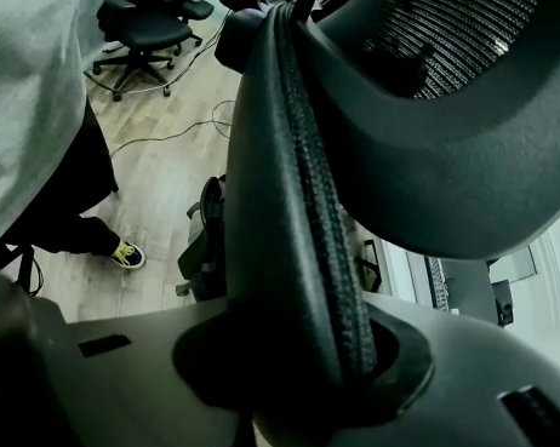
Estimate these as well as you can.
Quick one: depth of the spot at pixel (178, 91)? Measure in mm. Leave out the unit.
1142
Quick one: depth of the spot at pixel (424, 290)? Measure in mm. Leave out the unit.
573
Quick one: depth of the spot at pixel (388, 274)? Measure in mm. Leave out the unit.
550
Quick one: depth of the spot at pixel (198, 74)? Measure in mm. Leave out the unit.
1282
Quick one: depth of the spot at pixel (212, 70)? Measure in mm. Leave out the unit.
1379
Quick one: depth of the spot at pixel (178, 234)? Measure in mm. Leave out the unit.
932
